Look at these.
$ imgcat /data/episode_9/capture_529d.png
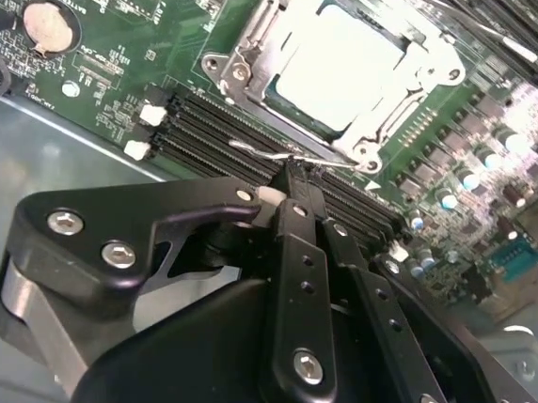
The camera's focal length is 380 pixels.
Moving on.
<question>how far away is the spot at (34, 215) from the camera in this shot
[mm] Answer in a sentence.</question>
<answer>The spot at (34, 215) lies at roughly 68 millimetres from the camera.</answer>
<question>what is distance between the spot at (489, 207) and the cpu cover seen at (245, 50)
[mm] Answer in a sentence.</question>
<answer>A string stretched from the spot at (489, 207) to the cpu cover seen at (245, 50) would measure 156 millimetres.</answer>
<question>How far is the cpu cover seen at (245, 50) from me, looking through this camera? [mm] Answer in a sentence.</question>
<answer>Along the camera's viewing axis, the cpu cover seen at (245, 50) is 160 millimetres out.</answer>
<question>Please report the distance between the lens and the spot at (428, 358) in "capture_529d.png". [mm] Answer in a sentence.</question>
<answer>Relative to the camera, the spot at (428, 358) in "capture_529d.png" sits at a depth of 96 millimetres.</answer>
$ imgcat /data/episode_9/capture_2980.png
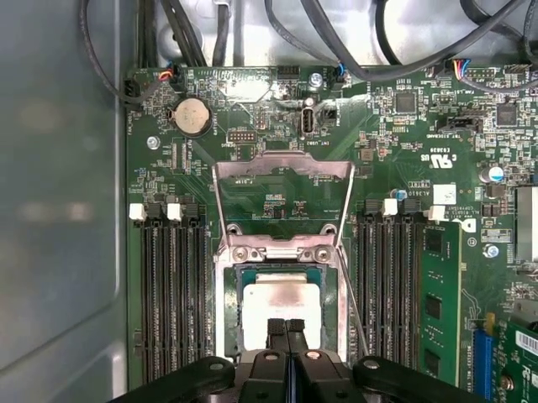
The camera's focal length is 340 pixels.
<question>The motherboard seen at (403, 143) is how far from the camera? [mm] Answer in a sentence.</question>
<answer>The camera sees the motherboard seen at (403, 143) at a depth of 191 millimetres.</answer>
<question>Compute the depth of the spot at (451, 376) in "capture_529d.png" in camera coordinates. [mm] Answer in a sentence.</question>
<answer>The depth of the spot at (451, 376) in "capture_529d.png" is 91 millimetres.</answer>
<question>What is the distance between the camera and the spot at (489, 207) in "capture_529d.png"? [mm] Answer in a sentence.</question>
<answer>The spot at (489, 207) in "capture_529d.png" is at a depth of 206 millimetres.</answer>
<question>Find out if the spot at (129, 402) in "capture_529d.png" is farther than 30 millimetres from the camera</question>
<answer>yes</answer>
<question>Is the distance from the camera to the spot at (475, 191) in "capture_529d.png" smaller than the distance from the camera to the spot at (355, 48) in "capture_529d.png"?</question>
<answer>no</answer>
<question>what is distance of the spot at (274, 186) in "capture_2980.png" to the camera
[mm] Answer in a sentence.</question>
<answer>The depth of the spot at (274, 186) in "capture_2980.png" is 193 millimetres.</answer>
